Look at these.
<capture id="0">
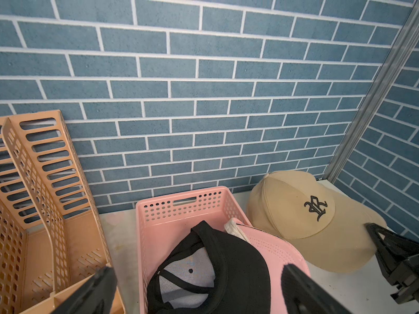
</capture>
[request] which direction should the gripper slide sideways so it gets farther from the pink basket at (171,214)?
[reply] Right
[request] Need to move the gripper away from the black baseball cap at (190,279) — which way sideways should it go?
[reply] Right
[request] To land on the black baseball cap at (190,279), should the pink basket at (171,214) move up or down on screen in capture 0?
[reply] Down
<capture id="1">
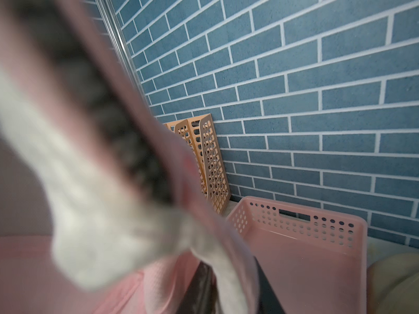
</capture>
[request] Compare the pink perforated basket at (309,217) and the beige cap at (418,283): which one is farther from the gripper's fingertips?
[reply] The pink perforated basket
